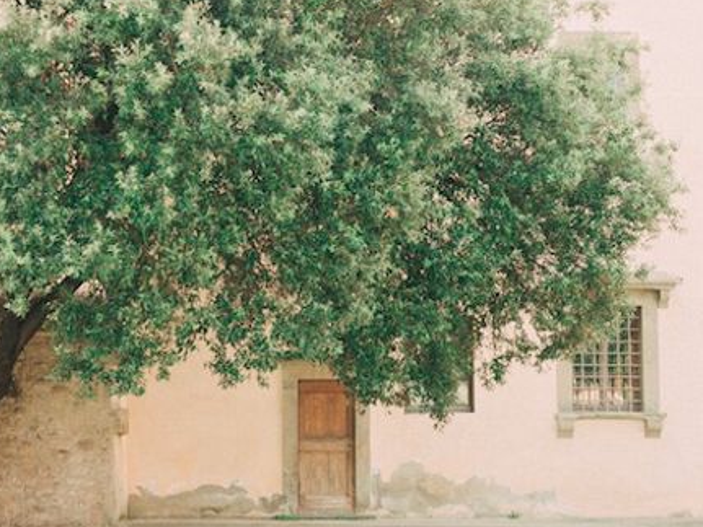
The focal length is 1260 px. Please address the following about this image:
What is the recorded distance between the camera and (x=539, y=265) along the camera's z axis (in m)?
16.4

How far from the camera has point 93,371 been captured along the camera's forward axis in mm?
14107

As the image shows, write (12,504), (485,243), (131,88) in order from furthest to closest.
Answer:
(12,504) → (485,243) → (131,88)

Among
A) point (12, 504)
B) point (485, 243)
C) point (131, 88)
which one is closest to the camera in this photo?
point (131, 88)

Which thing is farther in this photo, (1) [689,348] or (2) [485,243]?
(1) [689,348]

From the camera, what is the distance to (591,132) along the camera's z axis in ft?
52.6

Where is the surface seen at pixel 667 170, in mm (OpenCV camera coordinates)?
(4073, -1201, 16344)

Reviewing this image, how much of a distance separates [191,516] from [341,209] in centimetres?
853

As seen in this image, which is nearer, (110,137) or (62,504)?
(110,137)

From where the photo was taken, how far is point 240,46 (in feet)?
41.4

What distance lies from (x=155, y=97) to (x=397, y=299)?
4310 mm

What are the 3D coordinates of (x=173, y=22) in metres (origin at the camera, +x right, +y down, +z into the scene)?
(-1.81, -2.46, 12.68)

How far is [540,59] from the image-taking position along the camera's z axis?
51.6ft

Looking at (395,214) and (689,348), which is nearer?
(395,214)

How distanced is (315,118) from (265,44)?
137 cm

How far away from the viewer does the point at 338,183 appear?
531 inches

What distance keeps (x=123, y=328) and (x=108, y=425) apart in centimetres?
537

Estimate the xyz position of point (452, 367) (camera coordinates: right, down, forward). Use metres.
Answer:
(1.31, 1.35, 16.42)

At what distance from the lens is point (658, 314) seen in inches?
848

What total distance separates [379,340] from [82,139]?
4560 millimetres

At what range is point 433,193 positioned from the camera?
50.0 ft

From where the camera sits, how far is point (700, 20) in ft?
71.3

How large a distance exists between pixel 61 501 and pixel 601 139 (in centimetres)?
933
